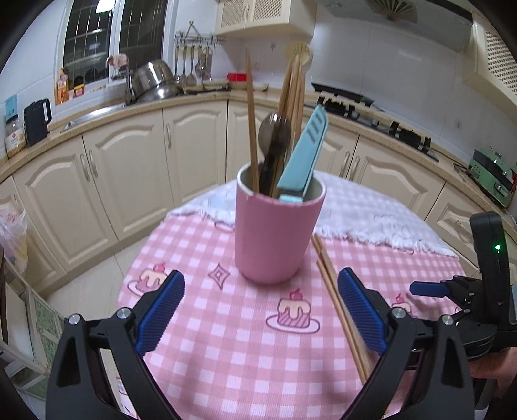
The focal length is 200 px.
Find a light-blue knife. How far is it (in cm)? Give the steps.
Location: (305, 152)
Endpoints: (292, 150), (317, 158)
Apparent span = sqrt((317 - 292)**2 + (158 - 150)**2) = 26 px
True span ~ 2.6 cm
Distance from the camera = focal length * true span / apparent span = 200 * 2.6 / 26 = 20.0 cm
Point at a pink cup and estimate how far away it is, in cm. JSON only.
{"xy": [277, 233], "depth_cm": 16.1}
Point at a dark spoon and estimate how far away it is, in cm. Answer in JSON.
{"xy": [274, 136], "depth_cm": 19.1}
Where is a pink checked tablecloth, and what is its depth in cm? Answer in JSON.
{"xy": [226, 339], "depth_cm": 15.7}
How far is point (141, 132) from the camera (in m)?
0.79
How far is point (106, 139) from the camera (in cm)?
65.8
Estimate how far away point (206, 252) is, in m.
0.24
